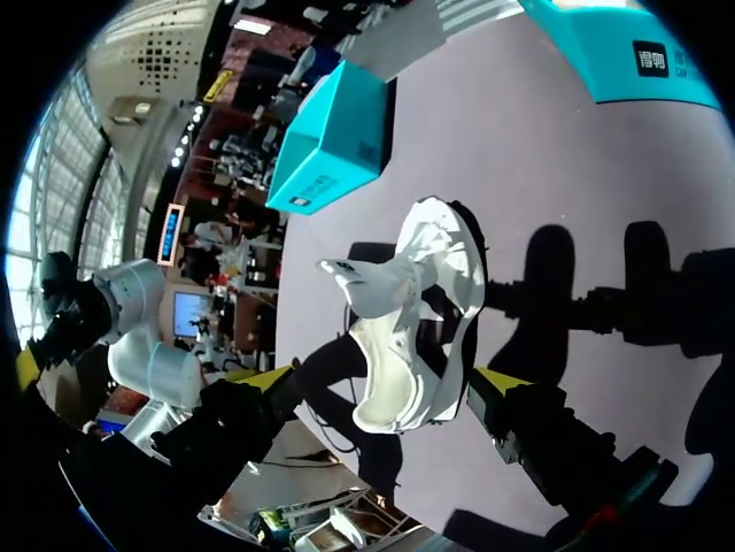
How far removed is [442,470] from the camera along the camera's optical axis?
0.873ft

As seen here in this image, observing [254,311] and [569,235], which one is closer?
[569,235]

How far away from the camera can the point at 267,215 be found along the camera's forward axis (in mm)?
2632

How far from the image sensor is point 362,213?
0.488m

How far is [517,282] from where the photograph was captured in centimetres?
23.9

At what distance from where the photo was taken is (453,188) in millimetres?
318

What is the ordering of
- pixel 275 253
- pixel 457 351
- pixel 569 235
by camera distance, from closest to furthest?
pixel 569 235 → pixel 457 351 → pixel 275 253

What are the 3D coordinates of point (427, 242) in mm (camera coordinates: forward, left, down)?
(249, -46, -43)

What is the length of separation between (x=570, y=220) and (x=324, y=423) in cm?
64.2

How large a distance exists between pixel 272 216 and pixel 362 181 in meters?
2.636

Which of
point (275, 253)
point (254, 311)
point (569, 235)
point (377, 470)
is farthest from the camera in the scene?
point (275, 253)

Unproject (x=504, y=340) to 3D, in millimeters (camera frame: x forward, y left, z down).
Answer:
(242, -136, 65)

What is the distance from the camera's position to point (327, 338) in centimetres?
54.5

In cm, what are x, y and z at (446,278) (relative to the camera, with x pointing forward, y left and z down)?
(25.1, -6.6, -0.4)

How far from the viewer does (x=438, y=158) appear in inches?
13.48

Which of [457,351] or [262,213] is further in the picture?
[262,213]

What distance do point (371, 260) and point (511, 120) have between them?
336mm

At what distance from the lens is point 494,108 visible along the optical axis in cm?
26.2

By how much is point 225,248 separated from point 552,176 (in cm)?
305.8

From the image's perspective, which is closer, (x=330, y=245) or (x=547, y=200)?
(x=547, y=200)

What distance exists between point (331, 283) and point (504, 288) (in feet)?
1.309

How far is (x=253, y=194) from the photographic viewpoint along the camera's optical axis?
167.88 inches

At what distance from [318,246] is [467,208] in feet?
1.442
